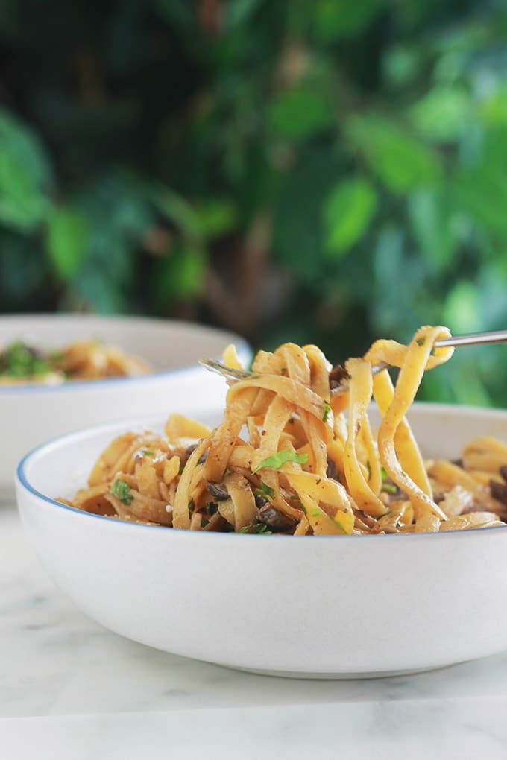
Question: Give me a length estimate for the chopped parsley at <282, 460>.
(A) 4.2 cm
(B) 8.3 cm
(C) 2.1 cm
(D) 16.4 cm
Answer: C

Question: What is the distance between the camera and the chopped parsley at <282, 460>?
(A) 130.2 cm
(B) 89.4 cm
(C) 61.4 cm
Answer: C

